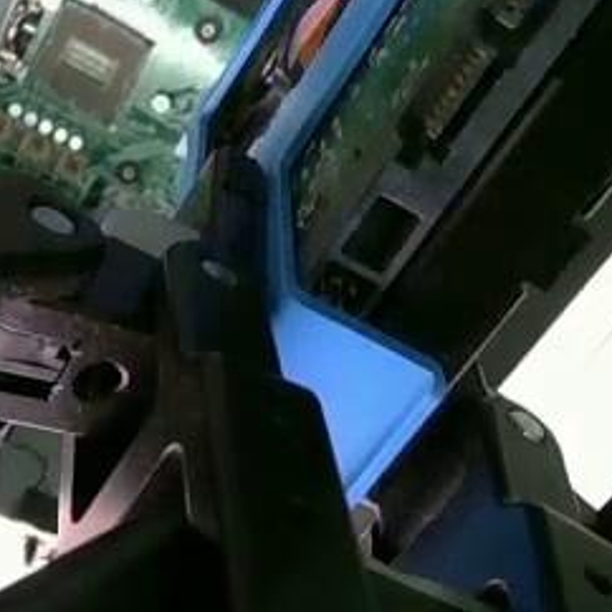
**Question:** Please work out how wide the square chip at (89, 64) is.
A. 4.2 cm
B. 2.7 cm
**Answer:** A. 4.2 cm

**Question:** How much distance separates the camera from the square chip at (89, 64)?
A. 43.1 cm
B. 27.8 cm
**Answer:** A. 43.1 cm

